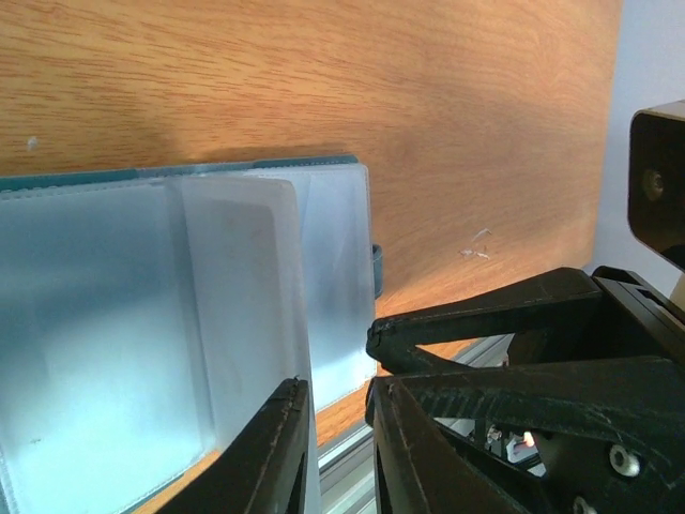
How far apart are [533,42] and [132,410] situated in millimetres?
363

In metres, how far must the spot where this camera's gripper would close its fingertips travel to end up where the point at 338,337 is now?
0.075

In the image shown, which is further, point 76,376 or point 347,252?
point 347,252

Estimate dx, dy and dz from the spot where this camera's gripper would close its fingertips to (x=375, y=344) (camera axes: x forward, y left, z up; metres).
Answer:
(0.051, -0.012, 0.002)

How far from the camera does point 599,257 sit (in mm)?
594

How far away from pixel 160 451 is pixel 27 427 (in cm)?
4.0

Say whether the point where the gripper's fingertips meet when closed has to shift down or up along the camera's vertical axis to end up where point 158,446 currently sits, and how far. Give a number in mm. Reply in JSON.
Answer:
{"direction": "down", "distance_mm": 27}

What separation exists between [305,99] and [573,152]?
38.5 cm

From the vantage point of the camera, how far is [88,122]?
113 mm

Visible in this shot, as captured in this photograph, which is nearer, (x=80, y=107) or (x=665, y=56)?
(x=80, y=107)

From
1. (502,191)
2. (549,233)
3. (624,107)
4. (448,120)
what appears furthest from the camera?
(624,107)

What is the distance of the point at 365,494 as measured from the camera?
0.779 ft

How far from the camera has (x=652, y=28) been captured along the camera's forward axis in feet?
1.691

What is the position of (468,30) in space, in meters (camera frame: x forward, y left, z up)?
(0.251, -0.078, 0.135)

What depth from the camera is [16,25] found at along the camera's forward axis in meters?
0.099

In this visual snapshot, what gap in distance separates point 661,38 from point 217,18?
60.7 cm

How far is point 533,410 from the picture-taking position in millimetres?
103

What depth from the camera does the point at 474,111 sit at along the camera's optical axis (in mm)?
271

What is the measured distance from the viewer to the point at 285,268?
0.099 m

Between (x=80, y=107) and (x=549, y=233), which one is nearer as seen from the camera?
(x=80, y=107)

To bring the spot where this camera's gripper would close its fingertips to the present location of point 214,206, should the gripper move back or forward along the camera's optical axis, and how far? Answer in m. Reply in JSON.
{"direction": "forward", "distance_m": 0.020}

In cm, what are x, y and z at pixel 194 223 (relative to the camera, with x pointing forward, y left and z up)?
(12.5, 4.3, 0.9)

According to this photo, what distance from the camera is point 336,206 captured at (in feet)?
0.523

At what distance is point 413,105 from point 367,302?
112 mm

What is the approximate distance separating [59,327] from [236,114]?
0.281ft

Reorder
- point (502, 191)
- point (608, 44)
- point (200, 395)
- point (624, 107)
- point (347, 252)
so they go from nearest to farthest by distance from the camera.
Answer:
point (200, 395) < point (347, 252) < point (502, 191) < point (608, 44) < point (624, 107)

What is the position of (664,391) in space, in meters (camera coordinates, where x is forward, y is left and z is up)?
(0.097, -0.076, -0.032)
